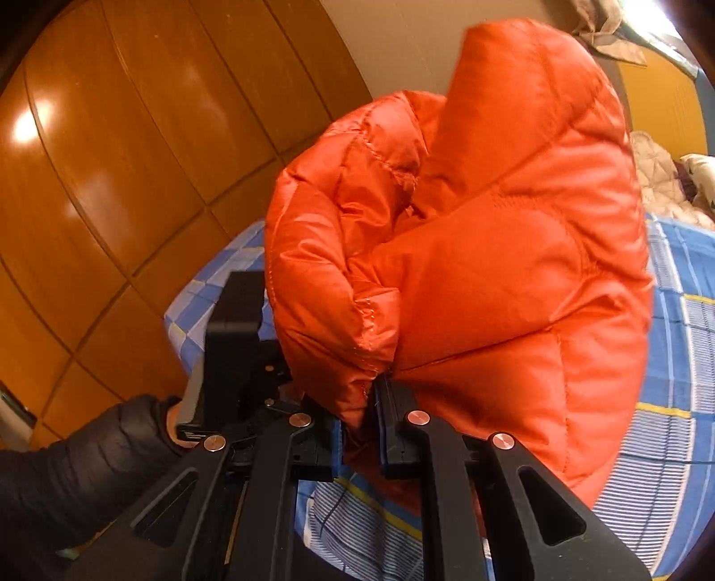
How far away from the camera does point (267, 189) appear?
1.00 meters

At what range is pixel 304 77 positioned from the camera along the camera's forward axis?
95.4cm

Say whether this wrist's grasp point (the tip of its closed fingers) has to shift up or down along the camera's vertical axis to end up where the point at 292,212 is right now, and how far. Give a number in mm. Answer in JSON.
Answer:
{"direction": "up", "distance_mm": 69}

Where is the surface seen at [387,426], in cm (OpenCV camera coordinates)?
(0.8, 3.8, 7.5)

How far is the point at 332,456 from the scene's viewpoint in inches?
2.70

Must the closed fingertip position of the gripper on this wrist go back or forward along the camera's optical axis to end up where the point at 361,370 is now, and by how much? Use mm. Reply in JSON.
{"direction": "back", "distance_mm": 42}

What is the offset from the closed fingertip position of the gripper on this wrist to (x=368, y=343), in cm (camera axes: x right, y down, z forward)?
(0.2, -2.3, -4.6)

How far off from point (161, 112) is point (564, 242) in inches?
42.02

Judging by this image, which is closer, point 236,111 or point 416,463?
point 416,463

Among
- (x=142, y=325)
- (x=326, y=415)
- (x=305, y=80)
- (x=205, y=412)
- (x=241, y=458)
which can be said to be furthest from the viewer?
(x=305, y=80)

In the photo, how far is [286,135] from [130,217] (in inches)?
27.76

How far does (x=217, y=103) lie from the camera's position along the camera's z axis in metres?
0.72

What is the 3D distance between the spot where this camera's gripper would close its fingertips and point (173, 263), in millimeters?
909

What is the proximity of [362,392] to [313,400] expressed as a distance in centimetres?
1.7

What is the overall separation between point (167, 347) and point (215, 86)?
97.6 cm

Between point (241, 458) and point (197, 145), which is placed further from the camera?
point (197, 145)

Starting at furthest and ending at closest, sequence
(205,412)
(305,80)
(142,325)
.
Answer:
(305,80), (142,325), (205,412)

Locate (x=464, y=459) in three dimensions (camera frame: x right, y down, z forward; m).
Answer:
(0.030, 0.045, 0.064)

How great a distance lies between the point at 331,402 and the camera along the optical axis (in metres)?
0.09

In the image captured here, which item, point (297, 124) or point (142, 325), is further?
point (297, 124)

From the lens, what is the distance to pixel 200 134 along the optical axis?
0.72 metres

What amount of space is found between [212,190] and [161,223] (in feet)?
0.72

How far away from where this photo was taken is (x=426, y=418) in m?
0.08

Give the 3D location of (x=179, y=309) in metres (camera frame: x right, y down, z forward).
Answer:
(-0.519, 0.034, 0.675)

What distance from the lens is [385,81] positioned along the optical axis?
114.6 cm

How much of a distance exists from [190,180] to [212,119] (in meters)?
0.25

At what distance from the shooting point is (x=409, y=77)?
1062 millimetres
